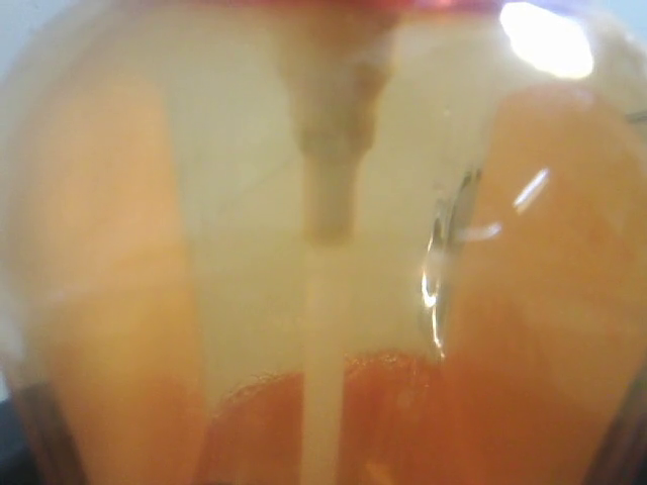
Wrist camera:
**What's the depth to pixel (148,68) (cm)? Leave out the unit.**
26

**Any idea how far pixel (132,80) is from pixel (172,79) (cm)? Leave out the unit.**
2

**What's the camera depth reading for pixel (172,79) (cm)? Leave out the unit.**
26

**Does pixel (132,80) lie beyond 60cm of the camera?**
nope

